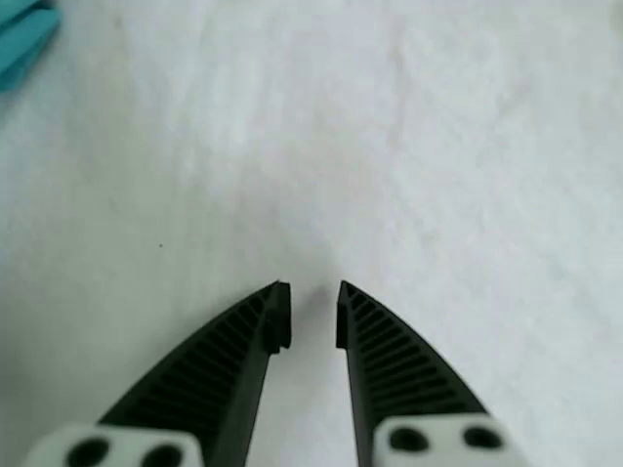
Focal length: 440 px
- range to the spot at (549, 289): 123 mm.
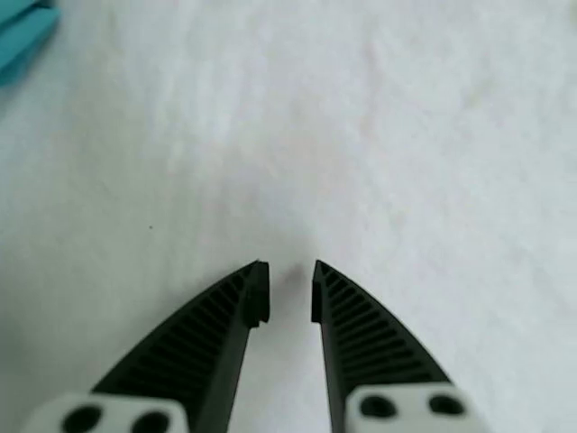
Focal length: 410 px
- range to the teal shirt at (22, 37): 118 mm.
